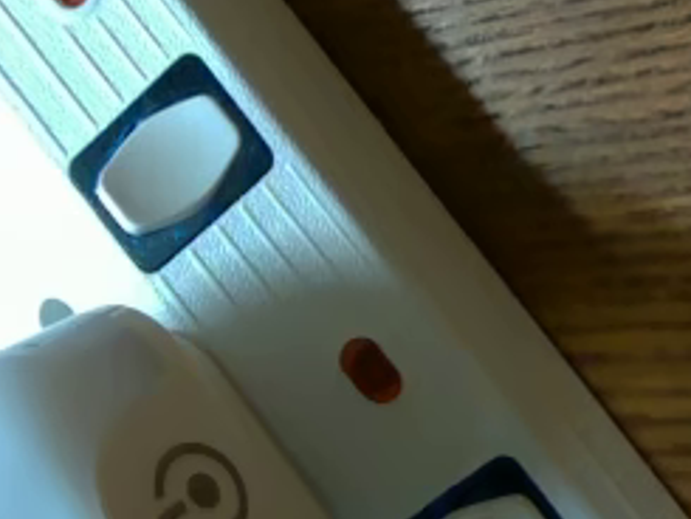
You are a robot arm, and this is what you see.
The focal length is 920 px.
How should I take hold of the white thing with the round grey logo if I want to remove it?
Grip its body and pull straight out.
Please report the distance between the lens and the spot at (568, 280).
0.104 meters
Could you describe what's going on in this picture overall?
A white power strip lies diagonally across a brown wood-grain surface, with white switches set in dark frames and red indicator lights. A white plug or adapter with a grey logo sits on it at the lower left. Bright light falls on the left side, and the strip casts a dark shadow on the wood.
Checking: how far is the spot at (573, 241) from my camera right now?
0.102 meters
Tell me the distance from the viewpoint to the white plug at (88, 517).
0.083 meters
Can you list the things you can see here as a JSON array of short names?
["white power strip", "white rocker switch", "partly visible second switch", "red indicator light", "partly visible second red indicator light", "white plug or adapter with a grey logo", "wooden surface"]
